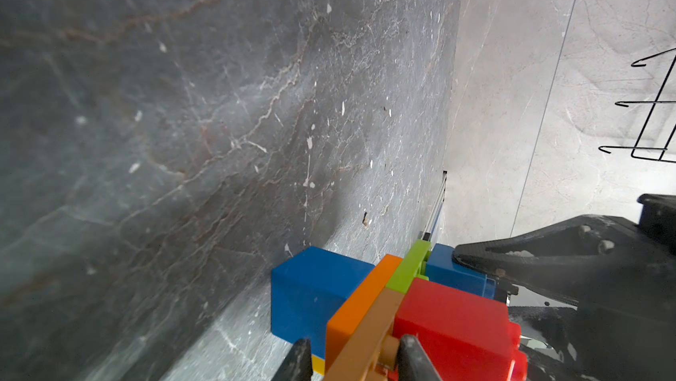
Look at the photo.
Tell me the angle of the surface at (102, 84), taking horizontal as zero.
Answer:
0°
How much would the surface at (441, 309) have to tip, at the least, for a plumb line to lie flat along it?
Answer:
4°
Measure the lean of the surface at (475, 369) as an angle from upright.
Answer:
7°
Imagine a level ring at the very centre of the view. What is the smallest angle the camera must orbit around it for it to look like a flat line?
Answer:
28°
